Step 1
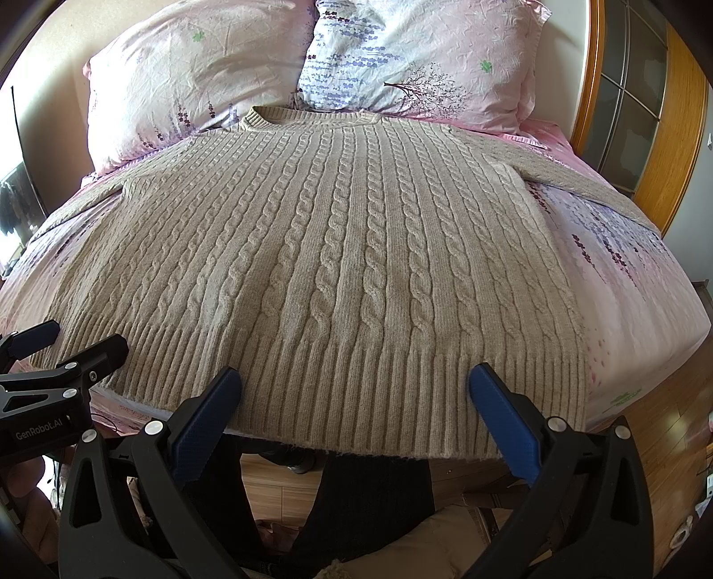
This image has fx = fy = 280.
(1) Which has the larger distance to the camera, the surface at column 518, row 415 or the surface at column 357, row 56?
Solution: surface at column 357, row 56
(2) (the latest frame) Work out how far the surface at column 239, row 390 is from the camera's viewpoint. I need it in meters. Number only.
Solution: 0.106
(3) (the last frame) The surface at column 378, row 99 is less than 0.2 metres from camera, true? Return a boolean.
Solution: false
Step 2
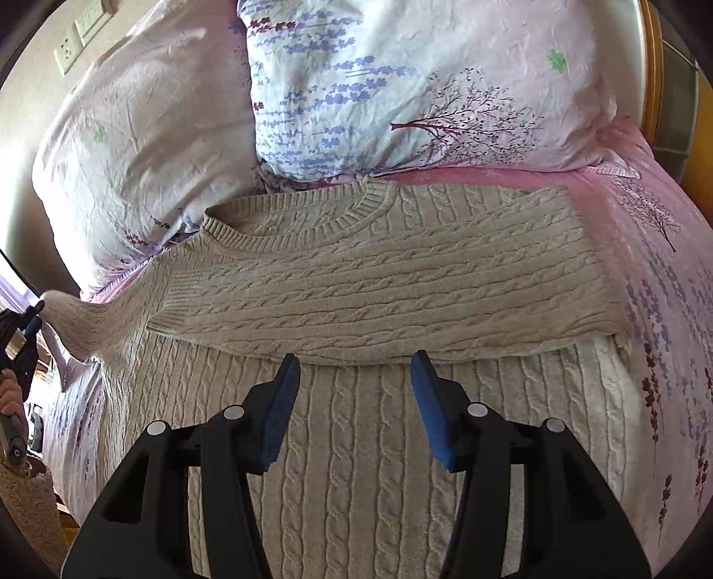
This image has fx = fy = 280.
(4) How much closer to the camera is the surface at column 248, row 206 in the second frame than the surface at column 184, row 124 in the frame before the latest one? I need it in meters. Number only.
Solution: 0.073
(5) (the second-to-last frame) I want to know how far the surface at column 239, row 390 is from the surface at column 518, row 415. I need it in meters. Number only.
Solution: 0.108
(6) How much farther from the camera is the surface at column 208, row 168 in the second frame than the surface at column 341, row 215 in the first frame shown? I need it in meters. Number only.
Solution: 0.063
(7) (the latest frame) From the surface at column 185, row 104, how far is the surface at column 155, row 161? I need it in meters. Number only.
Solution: 0.075
